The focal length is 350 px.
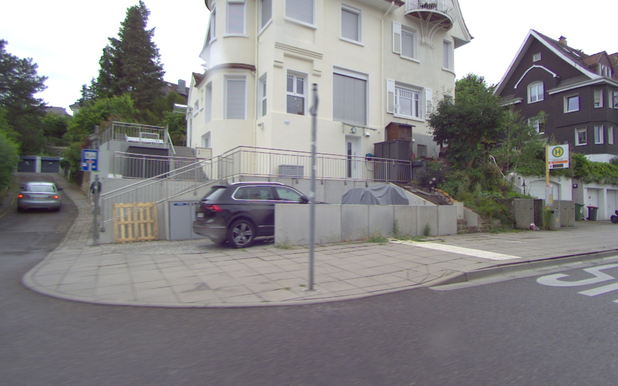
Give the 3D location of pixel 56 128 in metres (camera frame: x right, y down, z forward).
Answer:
(-50.85, -12.59, 70.43)

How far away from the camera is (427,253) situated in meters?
7.35

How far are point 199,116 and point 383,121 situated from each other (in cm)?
931

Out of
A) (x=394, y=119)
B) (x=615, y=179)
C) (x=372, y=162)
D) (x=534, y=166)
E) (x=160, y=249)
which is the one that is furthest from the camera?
(x=615, y=179)

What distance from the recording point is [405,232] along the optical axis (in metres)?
10.8

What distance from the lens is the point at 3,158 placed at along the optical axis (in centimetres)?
1601

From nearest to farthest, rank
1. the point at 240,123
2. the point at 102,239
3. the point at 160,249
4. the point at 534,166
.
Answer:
the point at 160,249 → the point at 102,239 → the point at 240,123 → the point at 534,166

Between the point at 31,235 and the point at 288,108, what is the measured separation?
452 inches

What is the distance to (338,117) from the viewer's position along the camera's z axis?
16376 mm

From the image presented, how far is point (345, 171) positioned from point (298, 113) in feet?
11.0

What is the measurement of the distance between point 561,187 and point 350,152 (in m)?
16.5

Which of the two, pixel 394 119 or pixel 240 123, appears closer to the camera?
pixel 240 123

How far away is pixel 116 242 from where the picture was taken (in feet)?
33.6

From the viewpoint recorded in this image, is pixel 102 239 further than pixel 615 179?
No

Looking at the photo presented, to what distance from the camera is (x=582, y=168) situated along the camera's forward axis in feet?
75.6

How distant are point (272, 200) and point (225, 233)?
140cm

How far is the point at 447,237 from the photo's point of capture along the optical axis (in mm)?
9962

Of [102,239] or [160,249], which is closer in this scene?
[160,249]

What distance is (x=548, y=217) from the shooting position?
14.4 m

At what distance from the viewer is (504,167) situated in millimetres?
16825

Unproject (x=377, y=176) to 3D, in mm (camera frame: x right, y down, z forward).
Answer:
(2904, -679, 14864)

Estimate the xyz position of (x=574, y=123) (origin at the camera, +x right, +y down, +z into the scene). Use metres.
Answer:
(24.11, -6.08, 31.53)

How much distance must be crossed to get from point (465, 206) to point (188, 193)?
10.3 meters
